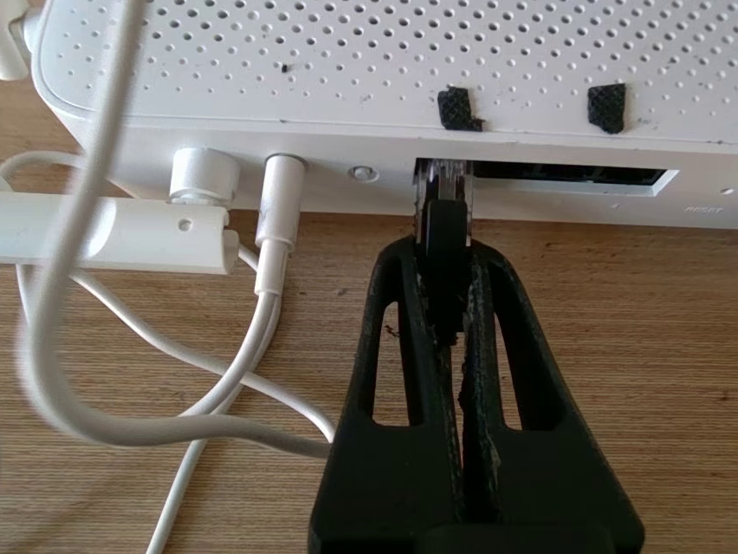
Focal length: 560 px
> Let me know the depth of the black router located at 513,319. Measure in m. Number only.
Can't see any black router
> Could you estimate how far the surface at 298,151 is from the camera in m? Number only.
0.117
